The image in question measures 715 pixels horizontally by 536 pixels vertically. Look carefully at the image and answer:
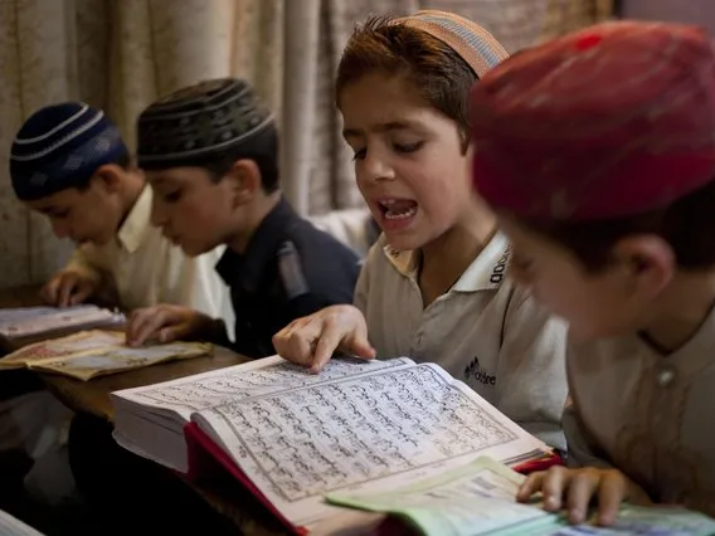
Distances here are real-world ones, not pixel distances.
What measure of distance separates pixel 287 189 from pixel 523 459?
1646 mm

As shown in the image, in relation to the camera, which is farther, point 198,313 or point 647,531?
point 198,313

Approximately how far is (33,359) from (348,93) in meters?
0.73

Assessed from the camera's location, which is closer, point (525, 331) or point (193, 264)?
point (525, 331)

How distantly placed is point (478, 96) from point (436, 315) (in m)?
0.56

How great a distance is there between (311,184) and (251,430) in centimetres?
166

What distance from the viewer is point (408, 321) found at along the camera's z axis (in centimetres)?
135

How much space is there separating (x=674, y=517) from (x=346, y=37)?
1892mm

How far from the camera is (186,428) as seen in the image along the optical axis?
0.96 meters

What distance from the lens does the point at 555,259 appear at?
2.51ft

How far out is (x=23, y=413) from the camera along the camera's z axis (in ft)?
6.34

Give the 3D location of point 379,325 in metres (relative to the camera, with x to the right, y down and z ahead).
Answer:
(0.03, 0.09, 1.41)

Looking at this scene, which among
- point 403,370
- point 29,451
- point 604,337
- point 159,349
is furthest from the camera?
point 29,451

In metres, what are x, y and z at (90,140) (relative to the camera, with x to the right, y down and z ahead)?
(-0.56, -0.27, 1.97)

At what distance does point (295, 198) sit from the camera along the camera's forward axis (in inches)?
97.5

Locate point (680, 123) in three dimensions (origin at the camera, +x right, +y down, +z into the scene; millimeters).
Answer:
(235, -105, 689)

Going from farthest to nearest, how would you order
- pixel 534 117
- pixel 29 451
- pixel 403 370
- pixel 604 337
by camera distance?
pixel 29 451 → pixel 403 370 → pixel 604 337 → pixel 534 117

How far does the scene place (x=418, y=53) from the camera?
1221mm

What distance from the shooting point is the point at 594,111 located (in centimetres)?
69

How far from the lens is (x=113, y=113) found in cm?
238

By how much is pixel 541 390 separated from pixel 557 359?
4cm

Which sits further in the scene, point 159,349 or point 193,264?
point 193,264

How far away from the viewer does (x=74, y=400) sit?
1373 mm
